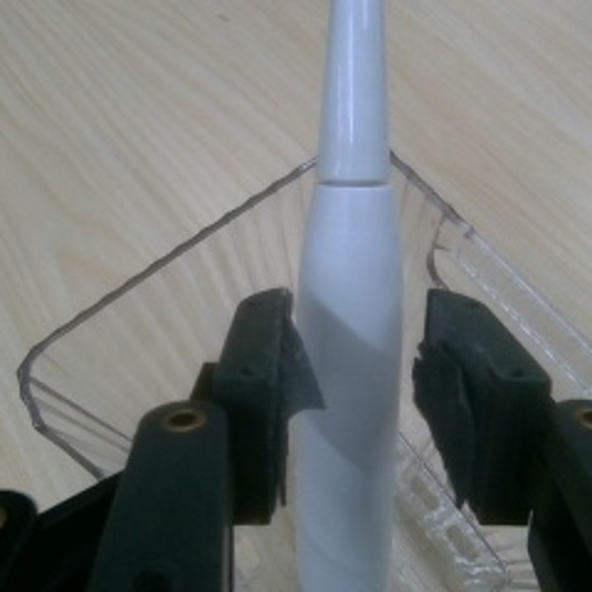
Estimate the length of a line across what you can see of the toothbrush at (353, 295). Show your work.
True size ≈ 1.7 cm
Edge pixels: (299, 295), (400, 296)
Apparent size = √((400 − 299)² + (296 − 295)²) = 101 px
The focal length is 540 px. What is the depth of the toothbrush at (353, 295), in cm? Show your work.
Distance from the camera = focal length × true size ÷ apparent size = 540 × 1.7 ÷ 101 = 9.1 cm
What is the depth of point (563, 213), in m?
0.248
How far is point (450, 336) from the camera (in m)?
0.088
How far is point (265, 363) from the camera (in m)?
0.076
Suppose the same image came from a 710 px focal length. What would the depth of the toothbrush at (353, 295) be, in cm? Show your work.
Distance from the camera = focal length × true size ÷ apparent size = 710 × 1.7 ÷ 101 = 12.0 cm
